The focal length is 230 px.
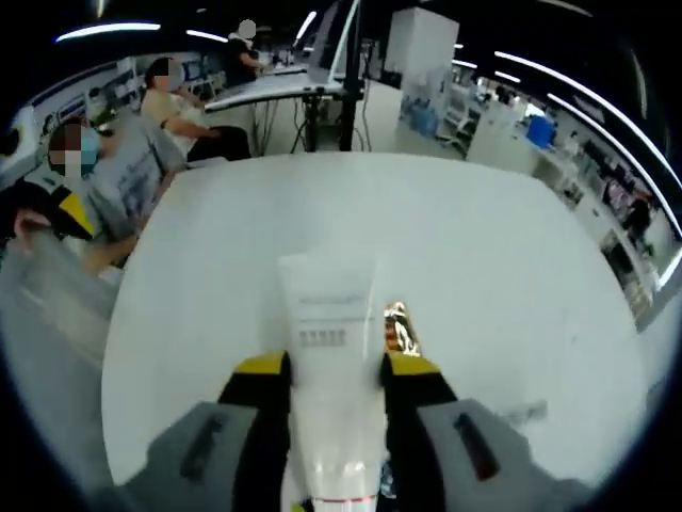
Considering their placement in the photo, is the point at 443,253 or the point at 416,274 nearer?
the point at 416,274

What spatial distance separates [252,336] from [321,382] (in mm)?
98

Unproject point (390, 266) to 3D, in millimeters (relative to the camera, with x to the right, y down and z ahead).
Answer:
(56, 12, 237)

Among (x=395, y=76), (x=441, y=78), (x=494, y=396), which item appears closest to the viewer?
(x=494, y=396)

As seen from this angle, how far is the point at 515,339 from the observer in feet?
0.587

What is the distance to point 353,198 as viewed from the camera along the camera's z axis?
314mm

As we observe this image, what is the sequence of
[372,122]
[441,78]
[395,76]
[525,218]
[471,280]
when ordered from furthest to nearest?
[395,76], [441,78], [372,122], [525,218], [471,280]

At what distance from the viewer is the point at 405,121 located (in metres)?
3.042

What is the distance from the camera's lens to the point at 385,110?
160.1 centimetres

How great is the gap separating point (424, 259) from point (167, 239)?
1.089 feet

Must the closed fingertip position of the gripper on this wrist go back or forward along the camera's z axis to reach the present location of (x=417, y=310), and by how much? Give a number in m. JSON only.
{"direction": "forward", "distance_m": 0.075}

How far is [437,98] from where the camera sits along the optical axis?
2.591 m

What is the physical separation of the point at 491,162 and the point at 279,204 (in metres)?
2.685

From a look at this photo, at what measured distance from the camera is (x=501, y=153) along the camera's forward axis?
5.847 ft

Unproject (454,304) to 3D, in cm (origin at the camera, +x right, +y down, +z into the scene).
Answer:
(12.2, 5.2, 20.9)

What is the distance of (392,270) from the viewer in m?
0.234

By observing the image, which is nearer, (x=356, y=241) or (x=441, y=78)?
(x=356, y=241)

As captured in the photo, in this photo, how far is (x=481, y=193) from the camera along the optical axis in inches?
14.95

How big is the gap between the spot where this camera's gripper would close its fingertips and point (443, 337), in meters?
0.107

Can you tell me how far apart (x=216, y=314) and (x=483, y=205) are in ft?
1.467

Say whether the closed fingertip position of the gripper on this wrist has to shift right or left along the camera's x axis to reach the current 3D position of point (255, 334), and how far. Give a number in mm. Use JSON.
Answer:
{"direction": "left", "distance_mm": 84}

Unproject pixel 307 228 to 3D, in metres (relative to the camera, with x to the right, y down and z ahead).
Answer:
(-0.038, -0.031, 0.265)

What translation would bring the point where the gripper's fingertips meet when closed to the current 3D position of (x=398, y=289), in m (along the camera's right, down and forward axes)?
(0.048, -0.020, 0.090)

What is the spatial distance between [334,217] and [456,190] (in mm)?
257

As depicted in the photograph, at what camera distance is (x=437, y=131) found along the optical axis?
2767 millimetres

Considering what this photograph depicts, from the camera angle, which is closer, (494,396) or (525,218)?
(494,396)

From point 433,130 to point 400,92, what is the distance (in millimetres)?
1576
